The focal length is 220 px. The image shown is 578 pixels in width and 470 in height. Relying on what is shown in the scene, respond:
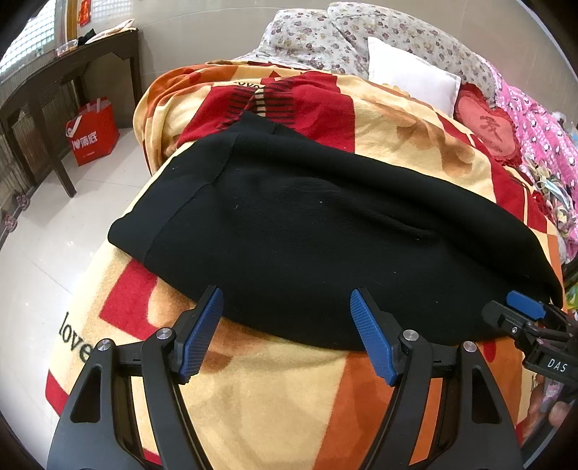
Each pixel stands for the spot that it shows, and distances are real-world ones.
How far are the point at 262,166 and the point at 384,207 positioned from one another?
0.114 m

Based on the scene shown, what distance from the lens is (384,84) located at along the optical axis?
1.669 ft

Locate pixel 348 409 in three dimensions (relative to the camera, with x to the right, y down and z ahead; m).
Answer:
(0.038, 0.105, 0.102)

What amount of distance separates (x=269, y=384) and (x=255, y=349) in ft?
0.075

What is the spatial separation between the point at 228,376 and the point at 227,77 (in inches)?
19.86

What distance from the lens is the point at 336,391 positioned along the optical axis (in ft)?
0.359

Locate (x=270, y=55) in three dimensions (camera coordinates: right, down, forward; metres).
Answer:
(-0.056, -0.678, 0.626)

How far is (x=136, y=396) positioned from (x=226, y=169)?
0.196m

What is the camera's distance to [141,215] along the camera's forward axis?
0.478 ft

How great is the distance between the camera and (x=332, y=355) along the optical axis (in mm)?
123

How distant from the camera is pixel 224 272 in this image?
5.07 inches

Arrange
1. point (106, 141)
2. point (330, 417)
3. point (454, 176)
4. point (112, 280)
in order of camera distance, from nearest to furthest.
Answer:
1. point (330, 417)
2. point (112, 280)
3. point (454, 176)
4. point (106, 141)

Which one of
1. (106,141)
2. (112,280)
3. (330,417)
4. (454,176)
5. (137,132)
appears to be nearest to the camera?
(330,417)

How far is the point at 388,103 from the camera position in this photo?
0.300 m

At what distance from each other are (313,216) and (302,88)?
19.2 centimetres

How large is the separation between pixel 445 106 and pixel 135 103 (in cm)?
169.2

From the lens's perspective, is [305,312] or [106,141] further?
[106,141]

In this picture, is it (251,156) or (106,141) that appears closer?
(251,156)

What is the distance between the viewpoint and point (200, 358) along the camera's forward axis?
77mm

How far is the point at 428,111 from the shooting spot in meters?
0.322

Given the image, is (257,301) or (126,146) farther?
(126,146)

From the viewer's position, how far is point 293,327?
0.411 feet

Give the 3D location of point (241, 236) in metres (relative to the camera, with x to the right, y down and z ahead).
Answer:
(-0.030, -0.001, 0.147)
